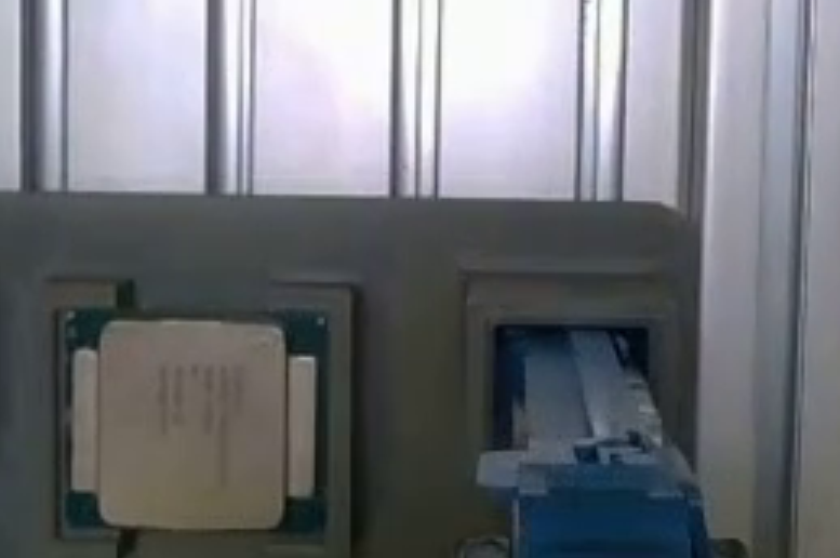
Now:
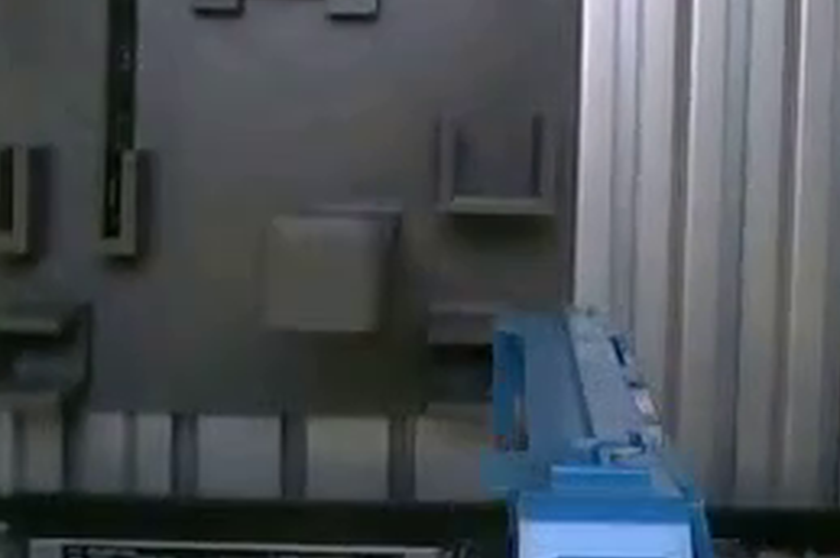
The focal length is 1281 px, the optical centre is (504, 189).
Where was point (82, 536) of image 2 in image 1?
out of view
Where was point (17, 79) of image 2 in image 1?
out of view
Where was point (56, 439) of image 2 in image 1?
out of view
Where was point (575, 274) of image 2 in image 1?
out of view
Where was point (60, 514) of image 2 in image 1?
out of view
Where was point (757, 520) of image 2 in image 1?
out of view
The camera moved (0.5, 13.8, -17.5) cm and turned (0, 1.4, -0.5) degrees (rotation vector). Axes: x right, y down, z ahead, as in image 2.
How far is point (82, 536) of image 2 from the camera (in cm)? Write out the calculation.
In image 1: out of view, so can't triangulate
Depth ≈ 44.0 cm
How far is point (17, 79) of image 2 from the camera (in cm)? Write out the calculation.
In image 1: out of view, so can't triangulate
Depth ≈ 44.0 cm
